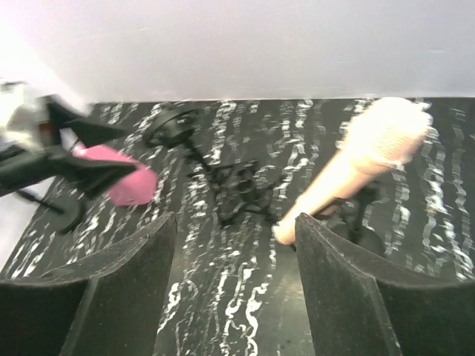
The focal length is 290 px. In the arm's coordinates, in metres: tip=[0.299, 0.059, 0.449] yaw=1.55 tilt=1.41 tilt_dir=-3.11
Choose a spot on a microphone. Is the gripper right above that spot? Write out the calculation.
Microphone: pixel (384, 135)
Going straight down, the gripper lands at: (313, 313)
Offset right in the image ~ 0.094 m
Offset up in the image ~ 0.077 m
Image right, in the arm's axes = (cos(yaw), sin(yaw)) = (cos(1.55), sin(1.55)) = (0.021, 1.000)
Image up, in the arm's axes = (-sin(yaw), cos(yaw)) = (-1.000, 0.021)
Move = offset right * image right + offset up * image up = 0.094 * (0.021, 1.000) + 0.077 * (-1.000, 0.021) = (-0.075, 0.096) m
Target = tip + move = (0.299, 0.059) + (-0.075, 0.096) = (0.224, 0.155) m
Length of the move = sqrt((-0.075)**2 + 0.096**2) = 0.122 m
Lined up (within 0.02 m)? 0.122 >= 0.02, so no
